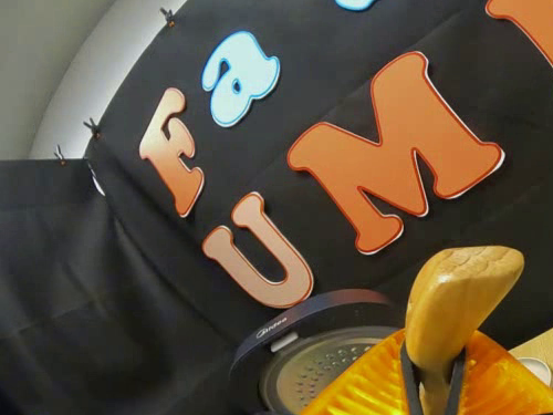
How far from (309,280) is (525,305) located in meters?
0.452

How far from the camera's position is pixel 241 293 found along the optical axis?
0.871 meters

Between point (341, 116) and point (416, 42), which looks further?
point (341, 116)

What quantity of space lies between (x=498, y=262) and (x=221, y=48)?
2.841 feet

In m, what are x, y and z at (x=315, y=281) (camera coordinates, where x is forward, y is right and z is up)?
(0.763, 0.077, -0.181)

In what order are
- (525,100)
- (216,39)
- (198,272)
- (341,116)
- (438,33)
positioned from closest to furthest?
(525,100) < (438,33) < (341,116) < (216,39) < (198,272)

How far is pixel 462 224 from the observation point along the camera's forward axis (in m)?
0.565

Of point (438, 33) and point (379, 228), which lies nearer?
point (438, 33)

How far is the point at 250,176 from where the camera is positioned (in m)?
0.792

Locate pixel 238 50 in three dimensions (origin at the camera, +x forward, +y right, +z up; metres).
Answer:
(0.773, -0.120, 0.402)

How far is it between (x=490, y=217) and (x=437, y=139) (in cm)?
18.5

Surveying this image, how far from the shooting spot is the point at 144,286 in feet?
3.433

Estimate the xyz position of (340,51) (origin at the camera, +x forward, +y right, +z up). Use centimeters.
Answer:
(63.1, 10.5, 34.3)

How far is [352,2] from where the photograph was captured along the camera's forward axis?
0.601m

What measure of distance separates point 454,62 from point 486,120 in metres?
0.133

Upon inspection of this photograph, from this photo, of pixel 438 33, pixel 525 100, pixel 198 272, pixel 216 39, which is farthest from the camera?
pixel 198 272

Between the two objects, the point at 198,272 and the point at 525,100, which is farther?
the point at 198,272

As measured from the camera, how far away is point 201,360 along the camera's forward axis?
3.392ft

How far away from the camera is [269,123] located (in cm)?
74.6

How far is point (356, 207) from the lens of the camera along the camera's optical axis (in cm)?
67.0

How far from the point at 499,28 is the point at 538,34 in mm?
72

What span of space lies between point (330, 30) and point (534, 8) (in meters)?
0.406

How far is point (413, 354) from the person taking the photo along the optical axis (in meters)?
0.107
